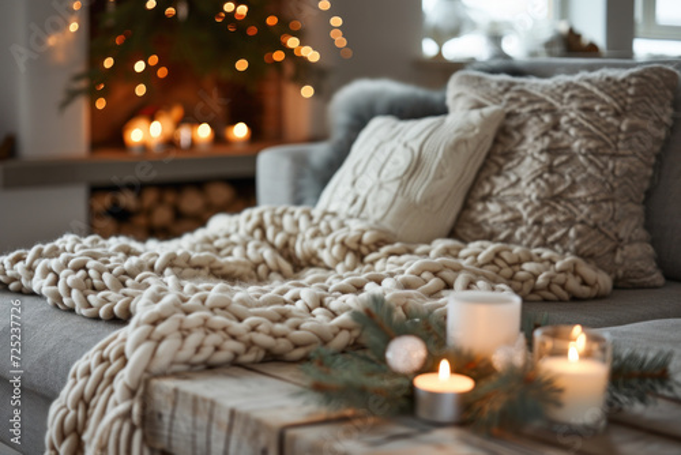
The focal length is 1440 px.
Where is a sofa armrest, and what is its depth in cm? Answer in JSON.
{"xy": [282, 173], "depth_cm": 293.3}
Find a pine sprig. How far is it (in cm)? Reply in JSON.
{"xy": [639, 378], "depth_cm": 168.0}
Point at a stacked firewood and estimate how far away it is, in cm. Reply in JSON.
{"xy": [162, 209], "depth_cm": 438.1}
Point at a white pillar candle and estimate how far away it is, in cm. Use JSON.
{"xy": [482, 320], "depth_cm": 166.6}
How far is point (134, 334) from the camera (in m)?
1.790
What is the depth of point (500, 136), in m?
2.520
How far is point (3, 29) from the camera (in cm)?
392.2
